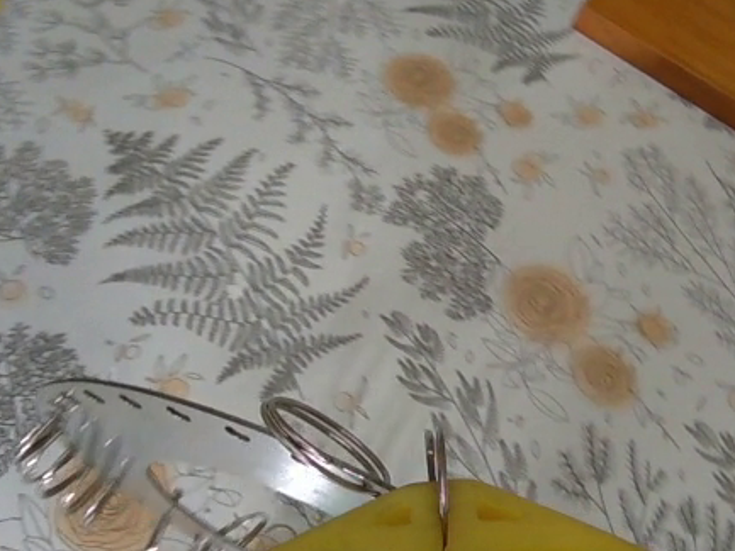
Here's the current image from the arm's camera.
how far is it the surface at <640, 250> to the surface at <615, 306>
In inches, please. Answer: ~1.5 in
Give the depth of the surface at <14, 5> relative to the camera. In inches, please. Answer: Its depth is about 14.3 in.
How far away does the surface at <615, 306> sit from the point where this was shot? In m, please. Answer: About 0.306 m from the camera.
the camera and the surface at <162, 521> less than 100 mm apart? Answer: No.
